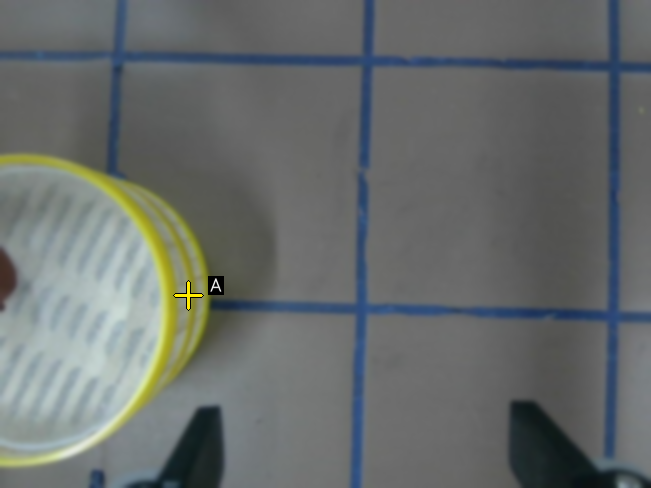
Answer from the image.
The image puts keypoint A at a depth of 0.38 m.
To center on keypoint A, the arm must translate left.
